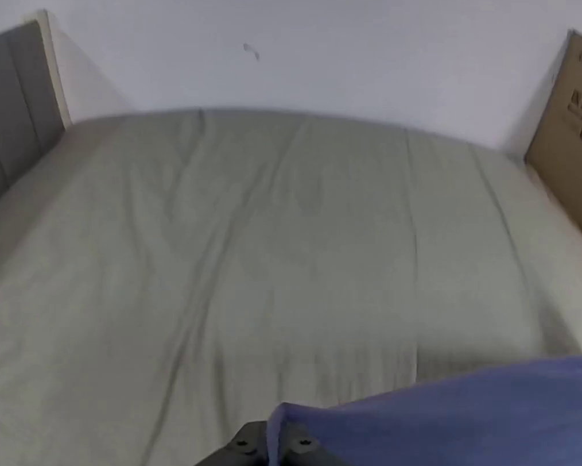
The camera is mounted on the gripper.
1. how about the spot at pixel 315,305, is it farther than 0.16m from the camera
Yes.
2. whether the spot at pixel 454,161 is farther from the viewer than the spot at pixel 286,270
Yes.
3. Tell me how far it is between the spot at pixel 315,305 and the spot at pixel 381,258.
Around 0.141m.
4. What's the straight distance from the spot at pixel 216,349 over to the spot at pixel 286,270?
That's roughly 0.148m.
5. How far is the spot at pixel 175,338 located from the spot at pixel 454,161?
Somewhere around 0.771m.
